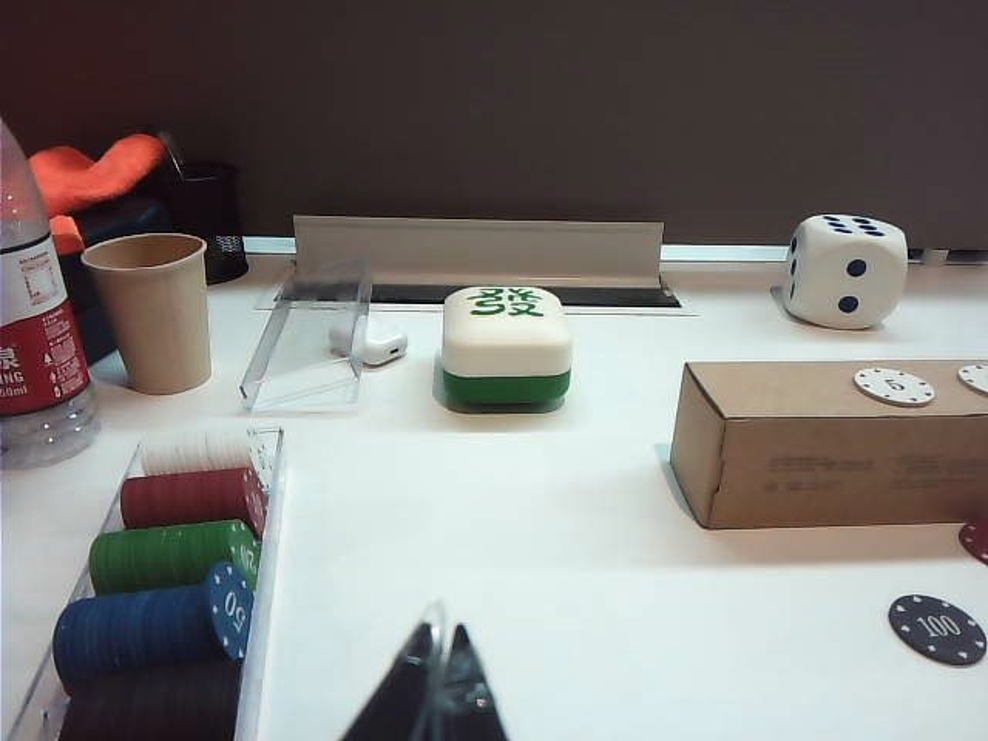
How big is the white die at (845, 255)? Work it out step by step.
True span ≈ 10.3 cm
Edges: (831, 327), (854, 215)
Apparent span = √((854 − 831)² + (327 − 215)²) = 114 px
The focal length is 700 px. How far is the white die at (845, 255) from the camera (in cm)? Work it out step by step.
Depth = focal length × true span / apparent span = 700 × 10.3 / 114 = 63.2 cm
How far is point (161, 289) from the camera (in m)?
0.444
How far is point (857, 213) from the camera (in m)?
0.748
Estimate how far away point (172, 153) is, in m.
0.672
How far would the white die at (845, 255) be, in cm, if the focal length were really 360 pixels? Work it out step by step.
Depth = focal length × true span / apparent span = 360 × 10.3 / 114 = 32.5 cm
